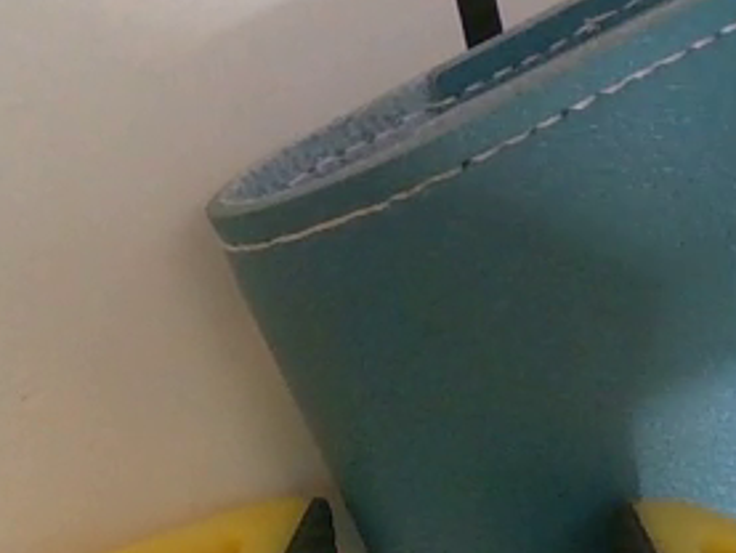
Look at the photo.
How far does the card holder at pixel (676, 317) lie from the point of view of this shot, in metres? That's 0.088 metres.
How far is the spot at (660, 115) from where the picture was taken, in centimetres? I'd estimate 8.3 centimetres.
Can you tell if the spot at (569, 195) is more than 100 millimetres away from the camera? No.
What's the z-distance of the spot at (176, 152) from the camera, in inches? Close to 3.4 inches.
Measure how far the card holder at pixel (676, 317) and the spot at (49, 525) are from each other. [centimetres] Straight line: 5.4 centimetres.
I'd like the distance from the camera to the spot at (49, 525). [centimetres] I'd estimate 8.9 centimetres.
